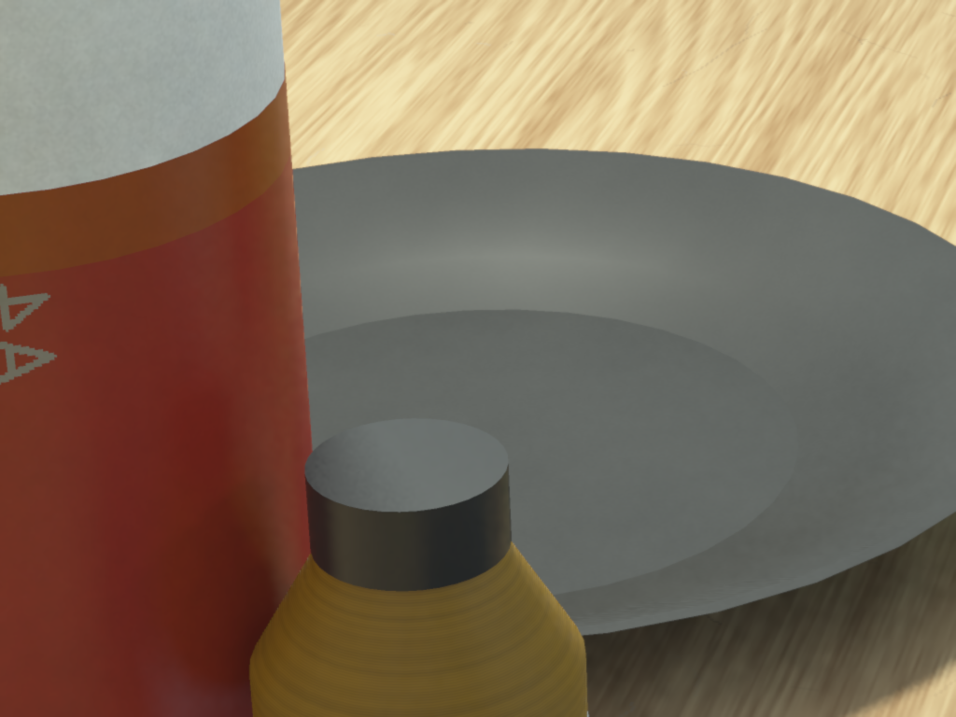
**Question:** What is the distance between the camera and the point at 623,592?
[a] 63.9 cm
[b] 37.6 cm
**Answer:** a

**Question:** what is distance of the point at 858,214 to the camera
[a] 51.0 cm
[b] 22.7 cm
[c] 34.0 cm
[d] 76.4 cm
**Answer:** d

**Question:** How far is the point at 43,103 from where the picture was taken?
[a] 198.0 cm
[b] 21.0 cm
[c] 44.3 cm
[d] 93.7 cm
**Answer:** c

